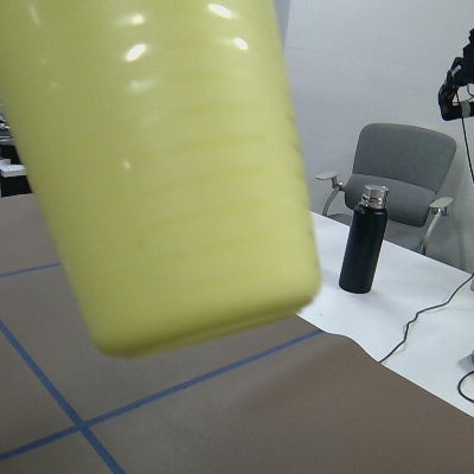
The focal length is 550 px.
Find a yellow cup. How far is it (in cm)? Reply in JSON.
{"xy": [149, 113], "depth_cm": 14.0}
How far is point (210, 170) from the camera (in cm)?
14.4
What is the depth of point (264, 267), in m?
0.148
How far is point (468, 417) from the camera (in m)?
0.660
